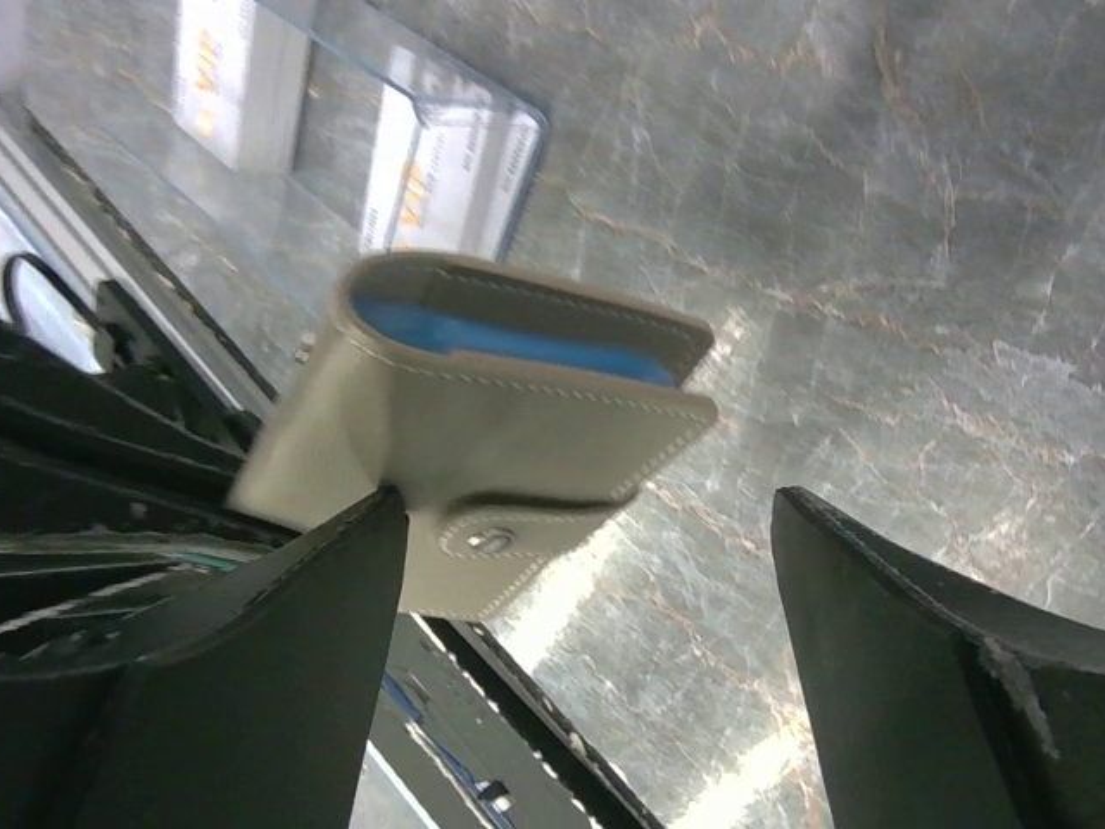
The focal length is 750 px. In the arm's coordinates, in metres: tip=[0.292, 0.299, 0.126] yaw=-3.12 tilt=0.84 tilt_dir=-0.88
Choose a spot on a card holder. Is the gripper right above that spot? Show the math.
Card holder: at (489, 396)
Going straight down, the gripper lands at: (600, 497)
Gap right in the picture ≈ 0.001 m
Gap up in the picture ≈ 0.028 m
Picture right, in the arm's axes = (cos(yaw), sin(yaw)) = (cos(-3.12), sin(-3.12)) = (-1.000, -0.022)
Picture up, in the arm's axes = (-sin(yaw), cos(yaw)) = (0.022, -1.000)
Move = gap right × picture right + gap up × picture up = 0.001 × (-1.000, -0.022) + 0.028 × (0.022, -1.000) = (0.000, -0.028) m
New position = tip + move = (0.292, 0.299) + (0.000, -0.028) = (0.292, 0.271) m
Length of the move = √(0.000² + (-0.028)²) = 0.028 m
Lined up (within 0.02 m)? 0.028 ≥ 0.02, so no
